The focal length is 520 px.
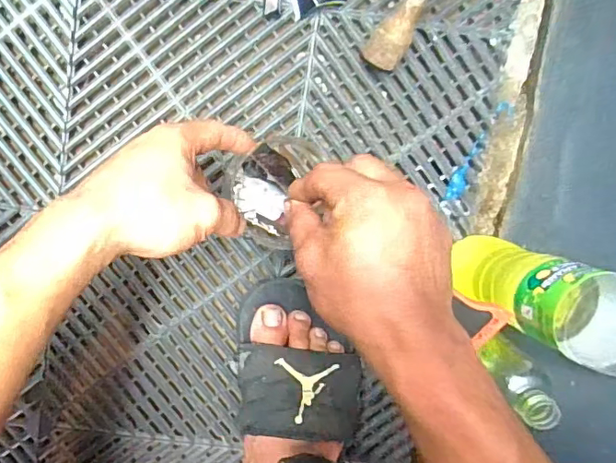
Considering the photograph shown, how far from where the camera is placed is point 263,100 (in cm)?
45.2

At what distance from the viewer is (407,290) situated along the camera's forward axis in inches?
11.41

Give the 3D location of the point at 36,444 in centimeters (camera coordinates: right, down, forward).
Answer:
(-25.1, 19.7, 43.3)

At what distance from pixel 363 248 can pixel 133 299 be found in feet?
0.806

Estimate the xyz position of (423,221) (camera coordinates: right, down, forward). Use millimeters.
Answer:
(59, -5, 302)

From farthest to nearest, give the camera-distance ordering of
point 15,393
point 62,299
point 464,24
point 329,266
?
point 464,24 → point 329,266 → point 62,299 → point 15,393

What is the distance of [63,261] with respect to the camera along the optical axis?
226mm

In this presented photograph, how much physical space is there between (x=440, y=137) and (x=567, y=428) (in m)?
0.245

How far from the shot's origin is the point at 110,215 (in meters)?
0.249

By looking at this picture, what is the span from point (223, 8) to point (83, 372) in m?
0.342

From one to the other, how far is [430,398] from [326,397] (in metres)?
0.168

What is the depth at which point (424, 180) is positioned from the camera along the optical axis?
19.37 inches

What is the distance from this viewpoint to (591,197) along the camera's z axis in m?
0.438

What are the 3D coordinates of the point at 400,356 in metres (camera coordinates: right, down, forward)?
(0.044, 0.065, 0.282)

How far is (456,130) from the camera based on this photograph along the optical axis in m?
0.493

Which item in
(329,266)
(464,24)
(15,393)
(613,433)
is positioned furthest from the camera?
(464,24)

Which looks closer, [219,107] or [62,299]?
[62,299]

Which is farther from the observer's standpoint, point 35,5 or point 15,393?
point 35,5

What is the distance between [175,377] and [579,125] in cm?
39.2

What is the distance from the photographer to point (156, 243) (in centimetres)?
27.1

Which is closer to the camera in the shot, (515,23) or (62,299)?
(62,299)

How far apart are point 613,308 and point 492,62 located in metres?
0.225

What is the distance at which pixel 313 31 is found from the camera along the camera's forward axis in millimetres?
452
